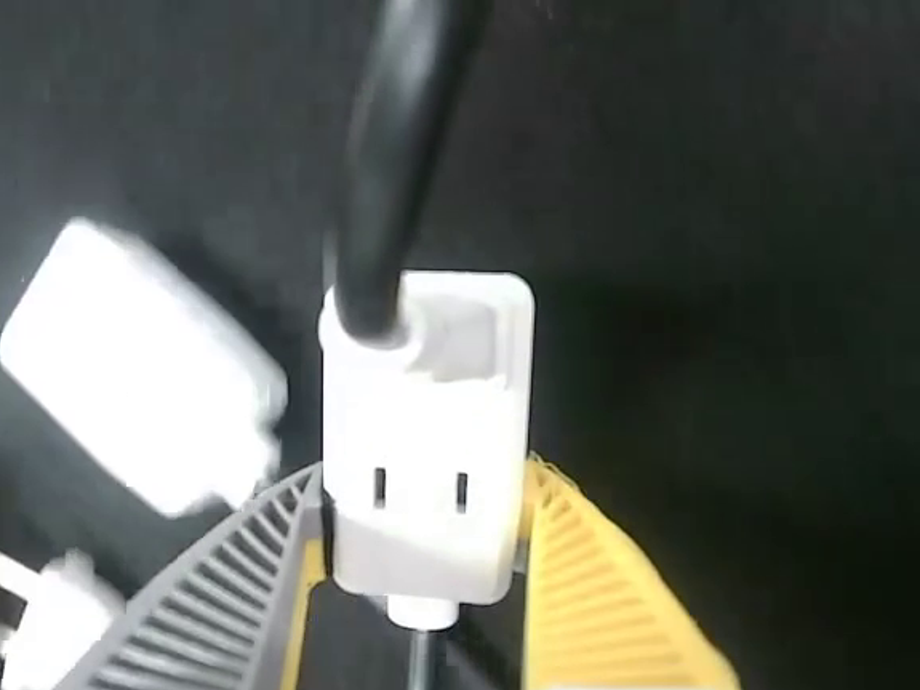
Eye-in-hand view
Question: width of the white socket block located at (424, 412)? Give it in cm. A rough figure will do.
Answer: 3 cm

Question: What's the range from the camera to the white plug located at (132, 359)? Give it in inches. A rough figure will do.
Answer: 5 in

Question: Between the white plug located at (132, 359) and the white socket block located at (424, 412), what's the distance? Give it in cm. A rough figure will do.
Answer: 6 cm

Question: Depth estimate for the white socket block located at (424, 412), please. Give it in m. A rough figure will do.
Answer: 0.11 m

